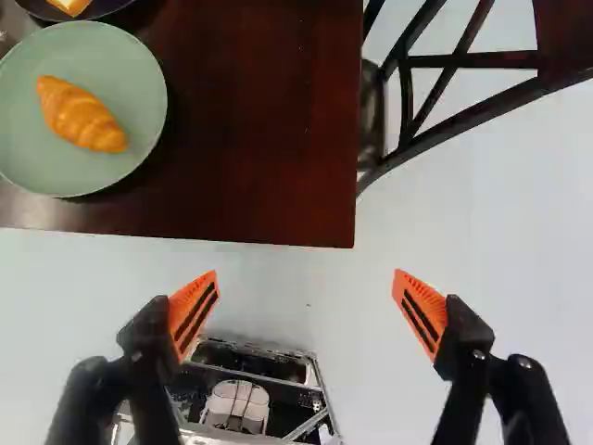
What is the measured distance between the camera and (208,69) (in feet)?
1.075

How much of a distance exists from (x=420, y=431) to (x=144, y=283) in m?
1.461

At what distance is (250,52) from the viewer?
1.102ft

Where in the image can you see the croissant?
(82, 116)

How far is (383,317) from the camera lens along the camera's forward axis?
1.056 meters

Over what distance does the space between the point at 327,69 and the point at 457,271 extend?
1.151 m

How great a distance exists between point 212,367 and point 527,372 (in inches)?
32.37

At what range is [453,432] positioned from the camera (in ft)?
0.249

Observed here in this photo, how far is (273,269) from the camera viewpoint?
99.9cm

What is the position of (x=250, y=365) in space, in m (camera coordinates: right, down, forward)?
(-0.231, 0.569, 0.928)

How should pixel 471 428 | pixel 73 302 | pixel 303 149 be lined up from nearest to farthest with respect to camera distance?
pixel 471 428
pixel 303 149
pixel 73 302

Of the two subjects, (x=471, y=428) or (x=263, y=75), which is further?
(x=263, y=75)

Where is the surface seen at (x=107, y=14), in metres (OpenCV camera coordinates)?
(-0.285, -0.312, 0.302)

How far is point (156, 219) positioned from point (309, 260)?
2.513 ft

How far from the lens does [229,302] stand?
965 mm

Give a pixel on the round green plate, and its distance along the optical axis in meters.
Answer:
(139, 98), 0.302 meters

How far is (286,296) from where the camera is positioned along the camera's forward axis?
1001mm

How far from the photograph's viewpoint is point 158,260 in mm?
935

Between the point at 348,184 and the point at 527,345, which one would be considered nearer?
the point at 348,184
